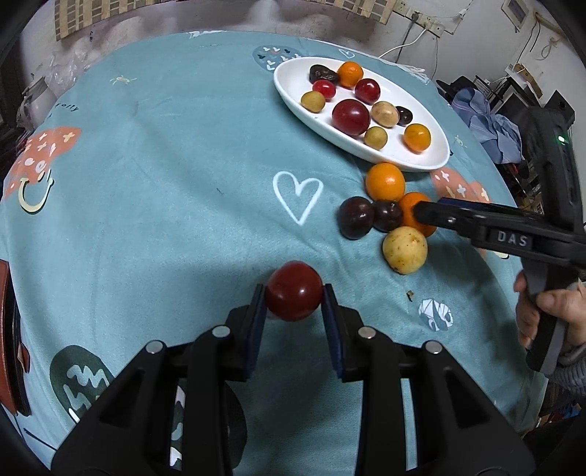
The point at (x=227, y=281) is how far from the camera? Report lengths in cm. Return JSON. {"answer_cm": 14.2}
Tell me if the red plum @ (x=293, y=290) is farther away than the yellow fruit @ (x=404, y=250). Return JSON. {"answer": false}
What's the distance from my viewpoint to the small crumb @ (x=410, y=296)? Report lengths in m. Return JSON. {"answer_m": 0.164}
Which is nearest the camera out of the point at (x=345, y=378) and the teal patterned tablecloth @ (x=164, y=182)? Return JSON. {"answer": "point at (x=345, y=378)"}
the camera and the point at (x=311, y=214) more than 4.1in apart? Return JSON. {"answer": true}
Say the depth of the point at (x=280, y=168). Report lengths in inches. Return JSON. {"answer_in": 7.5}
